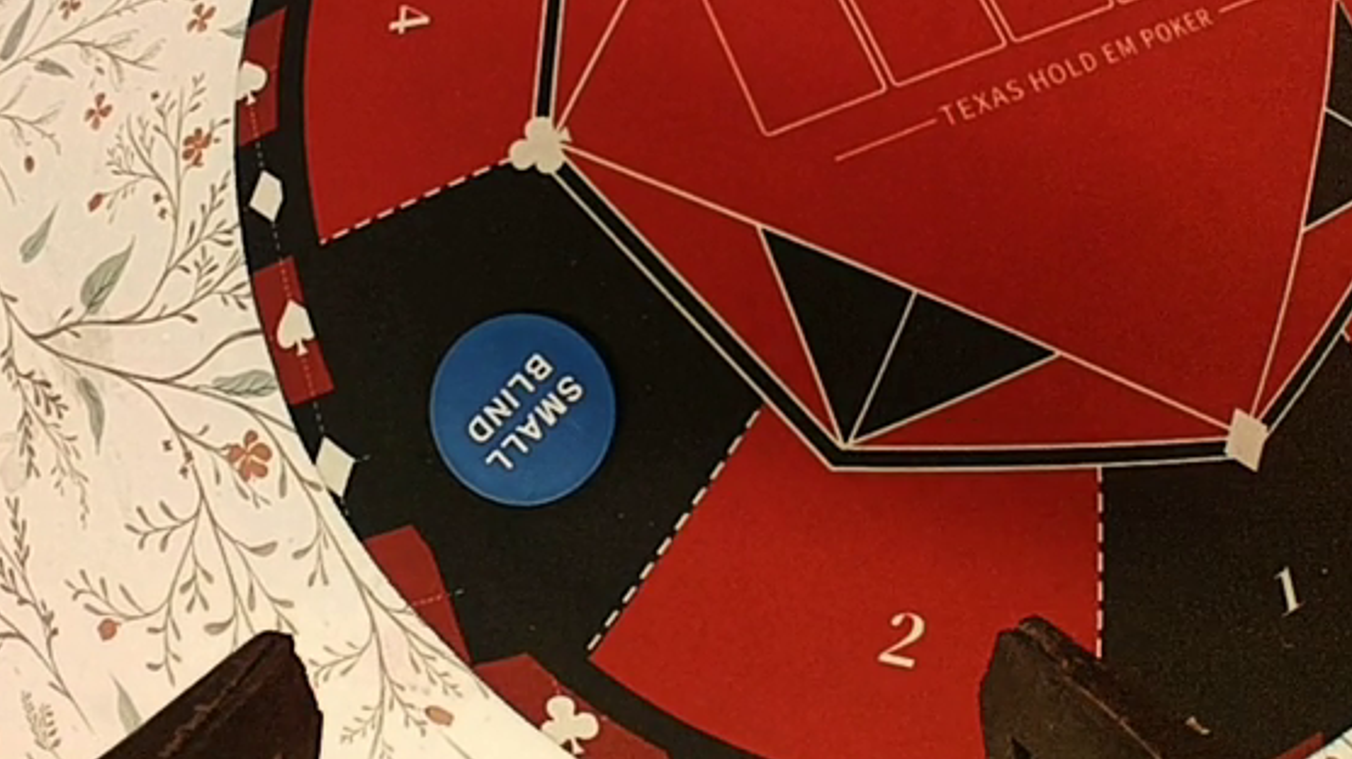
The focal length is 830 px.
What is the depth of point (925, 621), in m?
0.180
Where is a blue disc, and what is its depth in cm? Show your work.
Pixel: (524, 409)
Edge pixels: (522, 315), (522, 504)
Size in the image = 504 - 315 = 189 px
True size: about 4.8 cm
Distance from the camera = focal length * true size / size in the image = 830 * 4.8 / 189 = 21.1 cm
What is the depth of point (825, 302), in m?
0.200
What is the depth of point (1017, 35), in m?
0.204
